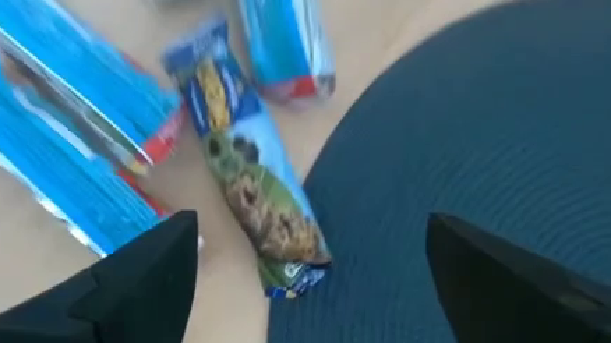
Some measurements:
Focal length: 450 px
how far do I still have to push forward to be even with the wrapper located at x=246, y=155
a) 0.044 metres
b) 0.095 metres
b
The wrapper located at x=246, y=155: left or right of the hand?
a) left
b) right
a
